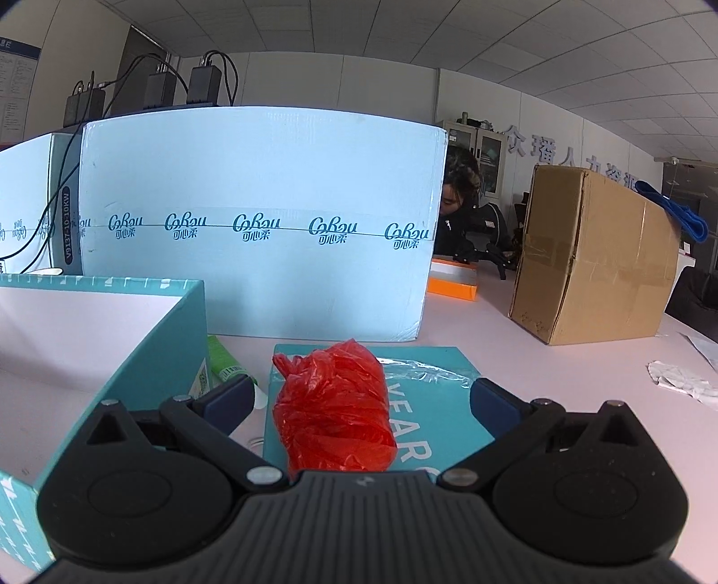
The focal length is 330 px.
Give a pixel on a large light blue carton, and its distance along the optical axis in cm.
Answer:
[255,223], 33.2 cm

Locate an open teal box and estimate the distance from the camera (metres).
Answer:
[148, 354], 0.124 metres

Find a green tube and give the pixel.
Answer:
(223, 362)

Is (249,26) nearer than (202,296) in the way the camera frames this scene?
No

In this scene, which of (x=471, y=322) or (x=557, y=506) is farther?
(x=471, y=322)

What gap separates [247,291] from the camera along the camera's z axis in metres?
0.356

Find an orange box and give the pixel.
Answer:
(452,280)

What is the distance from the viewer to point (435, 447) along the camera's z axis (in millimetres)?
194

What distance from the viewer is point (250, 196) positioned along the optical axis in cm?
32.2

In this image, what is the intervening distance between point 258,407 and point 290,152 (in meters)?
0.246

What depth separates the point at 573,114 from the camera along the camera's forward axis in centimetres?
334.4

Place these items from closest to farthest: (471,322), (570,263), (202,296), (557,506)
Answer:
(557,506)
(202,296)
(570,263)
(471,322)

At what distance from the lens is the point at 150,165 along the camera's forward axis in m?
0.291

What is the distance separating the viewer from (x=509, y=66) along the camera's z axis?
2636 millimetres

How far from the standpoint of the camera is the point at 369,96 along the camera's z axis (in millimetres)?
3262

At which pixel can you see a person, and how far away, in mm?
(462, 202), 894 mm

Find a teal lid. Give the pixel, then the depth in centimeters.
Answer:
(426, 405), 23.7 centimeters

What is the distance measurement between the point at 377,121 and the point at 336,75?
368.1 cm

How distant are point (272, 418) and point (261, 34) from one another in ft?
12.198

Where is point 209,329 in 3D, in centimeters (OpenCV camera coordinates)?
(-18.0, 3.6, 36.4)

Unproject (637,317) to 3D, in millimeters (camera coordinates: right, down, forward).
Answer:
(519, 36, 473)

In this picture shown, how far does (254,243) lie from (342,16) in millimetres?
3012

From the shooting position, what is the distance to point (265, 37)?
2.580 m
